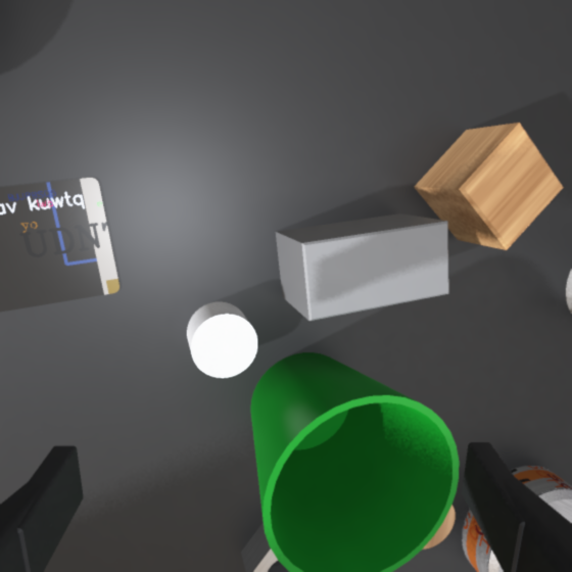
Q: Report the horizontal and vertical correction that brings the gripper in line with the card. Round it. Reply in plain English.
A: 0.10 metres to the left and 0.04 metres up in the gripper frame.
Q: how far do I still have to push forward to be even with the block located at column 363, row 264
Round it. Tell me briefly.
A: Looks like 0.10 metres.
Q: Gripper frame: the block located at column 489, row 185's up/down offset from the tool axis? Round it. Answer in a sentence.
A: Jog 0.06 metres up.
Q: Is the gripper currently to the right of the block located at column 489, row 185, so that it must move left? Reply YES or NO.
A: NO
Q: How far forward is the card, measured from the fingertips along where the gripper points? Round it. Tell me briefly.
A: Roughly 0.11 metres.
